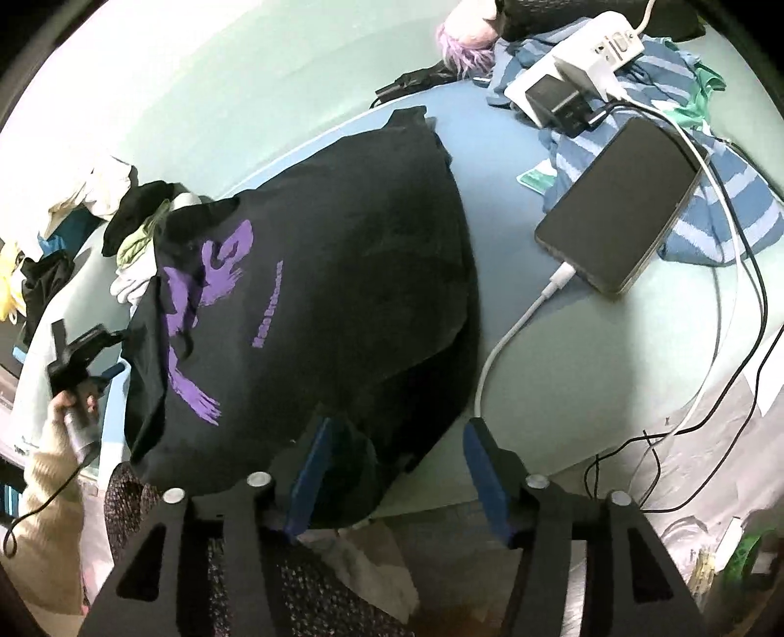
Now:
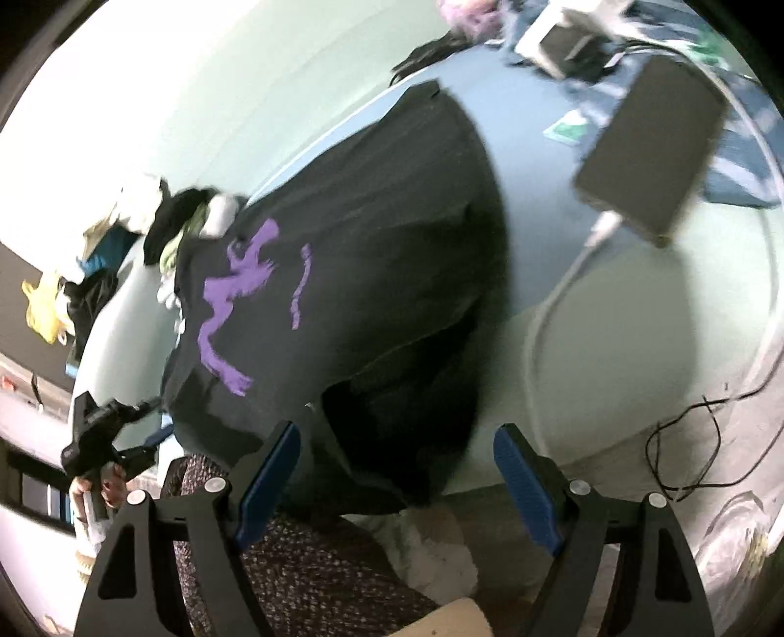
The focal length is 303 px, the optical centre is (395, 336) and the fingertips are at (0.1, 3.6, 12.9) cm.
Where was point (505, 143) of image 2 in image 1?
[476, 182]
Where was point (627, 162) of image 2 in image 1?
[594, 221]
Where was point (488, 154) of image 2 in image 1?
[460, 190]
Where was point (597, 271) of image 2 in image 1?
[549, 317]
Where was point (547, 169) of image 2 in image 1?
[513, 213]
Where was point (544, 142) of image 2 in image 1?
[514, 187]
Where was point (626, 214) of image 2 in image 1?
[583, 268]
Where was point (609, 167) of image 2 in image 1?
[572, 221]
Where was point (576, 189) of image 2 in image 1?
[537, 238]
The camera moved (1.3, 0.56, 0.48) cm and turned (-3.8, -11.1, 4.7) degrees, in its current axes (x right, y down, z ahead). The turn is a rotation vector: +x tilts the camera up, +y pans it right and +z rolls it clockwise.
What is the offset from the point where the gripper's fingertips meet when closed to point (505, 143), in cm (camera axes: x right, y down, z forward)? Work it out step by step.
In image 1: (476, 182)
Lens distortion: too large to triangulate
Depth ≈ 22.2 cm
Right of the camera ≈ 10.0 cm
Down from the camera ≈ -17.6 cm
From the fingertips = (right, down, depth) − fingertips = (10.0, -17.6, 22.2) − (0.1, 3.6, 12.9) = (9.9, -21.2, 9.3) cm
Between the fingers? no
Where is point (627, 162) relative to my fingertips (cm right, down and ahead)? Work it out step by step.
In image 1: (594, 221)
Lens distortion: too large to triangulate
Depth ≈ 13.4 cm
Right of the camera ≈ 15.8 cm
Down from the camera ≈ -11.8 cm
From the fingertips = (right, down, depth) − fingertips = (15.8, -11.8, 13.4) − (0.1, 3.6, 12.9) = (15.7, -15.4, 0.5) cm
Between the fingers? no
